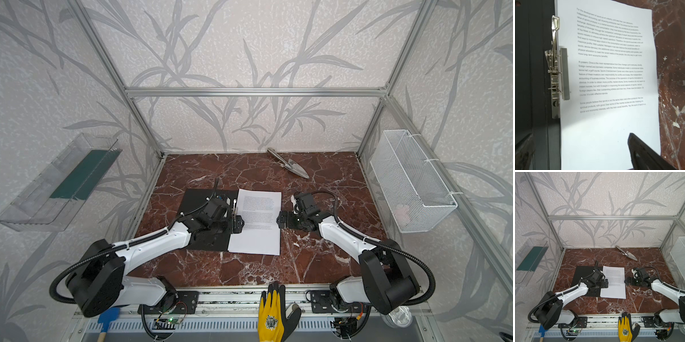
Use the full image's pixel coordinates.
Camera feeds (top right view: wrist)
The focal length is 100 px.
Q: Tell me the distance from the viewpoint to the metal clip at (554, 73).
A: 13.8 centimeters
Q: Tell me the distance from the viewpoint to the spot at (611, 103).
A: 18.9 centimeters
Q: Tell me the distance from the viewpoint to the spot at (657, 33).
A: 27.1 centimeters
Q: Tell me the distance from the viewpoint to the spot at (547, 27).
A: 13.9 centimeters
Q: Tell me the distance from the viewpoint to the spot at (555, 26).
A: 13.8 centimeters
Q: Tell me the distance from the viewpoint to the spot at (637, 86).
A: 22.0 centimeters
